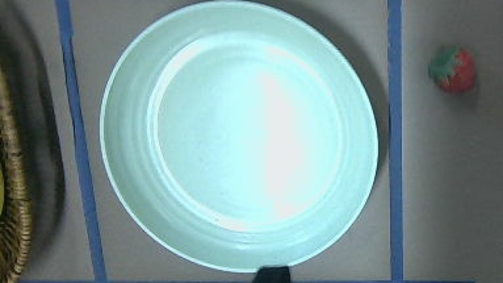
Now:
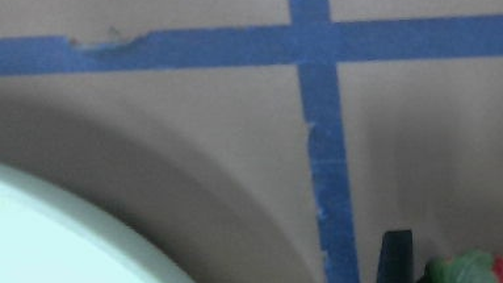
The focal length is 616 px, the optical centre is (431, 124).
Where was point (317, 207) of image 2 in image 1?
[388, 44]
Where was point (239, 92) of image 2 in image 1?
out of view
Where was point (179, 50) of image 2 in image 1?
out of view
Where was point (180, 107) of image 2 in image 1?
[342, 4]
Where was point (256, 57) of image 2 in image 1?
out of view
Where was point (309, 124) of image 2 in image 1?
[389, 12]
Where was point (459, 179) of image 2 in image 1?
[440, 34]
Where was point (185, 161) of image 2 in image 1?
[341, 25]
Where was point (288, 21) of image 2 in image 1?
out of view
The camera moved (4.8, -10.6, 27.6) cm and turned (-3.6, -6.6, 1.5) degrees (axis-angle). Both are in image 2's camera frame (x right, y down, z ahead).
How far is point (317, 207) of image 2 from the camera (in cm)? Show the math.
In image 1: (388, 44)
Lens distortion: small
Without the rotation = (388, 44) rotated by (3.6, 6.6, -1.5) degrees = (456, 5)
Shift in y = 5 − 207 = -202 px
Pixels from centre = 5 − 124 = -119 px
Depth = (focal length × move down − pixels from centre × move ahead) / shift = (616 × (-10.6) − (-119) × 27.6) / (-202) = (-6529.6 − (-3284.4)) / (-202) = -3245.2 / (-202) = 16.1 cm
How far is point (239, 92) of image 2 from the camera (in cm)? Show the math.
In image 1: out of view, so can't triangulate
Estimated depth ≈ 15.1 cm
